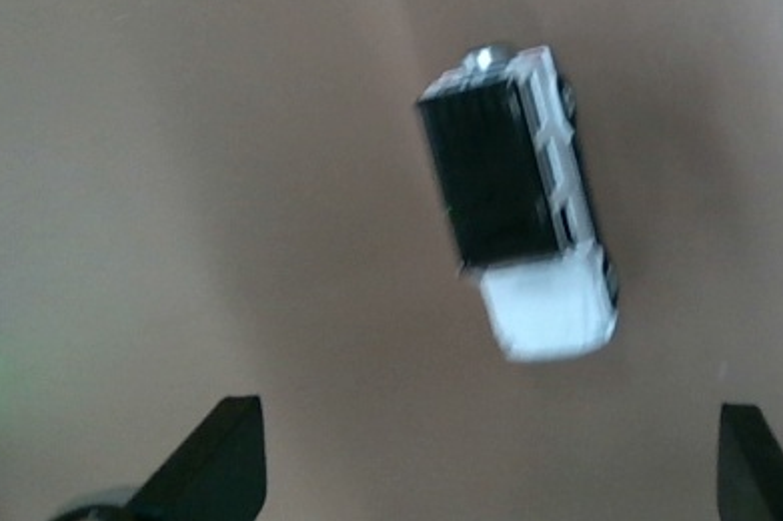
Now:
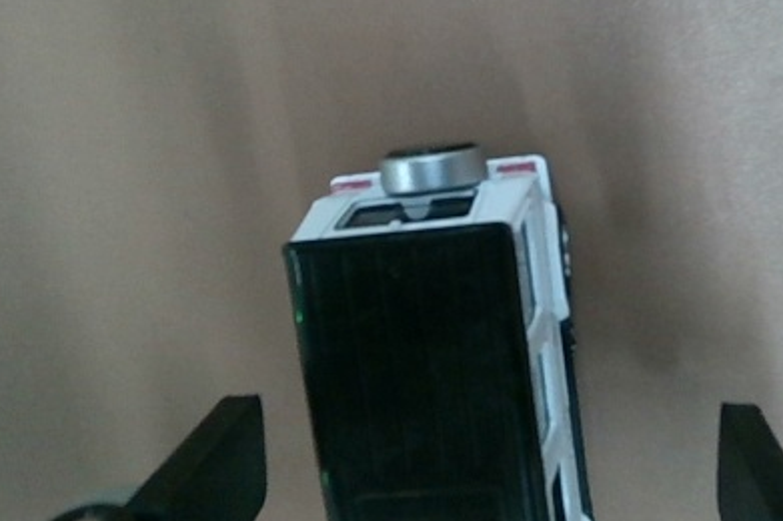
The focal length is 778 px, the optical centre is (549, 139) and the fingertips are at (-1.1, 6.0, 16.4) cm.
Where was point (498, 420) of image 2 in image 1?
[524, 171]
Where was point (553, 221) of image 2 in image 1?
[558, 80]
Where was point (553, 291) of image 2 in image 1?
[554, 115]
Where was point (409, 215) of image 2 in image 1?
[473, 79]
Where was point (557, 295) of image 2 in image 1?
[558, 118]
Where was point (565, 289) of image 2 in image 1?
[567, 117]
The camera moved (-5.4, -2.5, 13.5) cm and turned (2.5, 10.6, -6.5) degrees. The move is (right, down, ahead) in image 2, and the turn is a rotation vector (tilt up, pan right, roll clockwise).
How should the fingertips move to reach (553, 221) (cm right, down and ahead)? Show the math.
In image 1: (558, 80)
Lens distortion: small
With the camera's turn undone = (558, 80) rotated by (-2.5, -10.6, 6.5) degrees = (418, 107)
Disparity in x = 418 - 553 = -135 px
Pixels from centre = 418 - 549 = -131 px
Depth = (focal length * move right - pixels from centre * move ahead) / disparity = (778 * (-5.4) - (-131) * 13.5) / (-135) = (-4201.2 - (-1768.5)) / (-135) = -2432.7 / (-135) = 18.0 cm
Right of the camera = (x - centre x) * depth / focal length = (553 - 549) * 18.0 / 778 = 0.1 cm
Down from the camera = (y - centre y) * depth / focal length = (221 - 139) * 18.0 / 778 = 1.9 cm
Offset = (right, down, depth) - fingertips = (0.1, 1.9, 18.0) - (-1.1, 6.0, 16.4) = (1.2, -4.1, 1.6) cm
Is that point where the fingertips would close? no
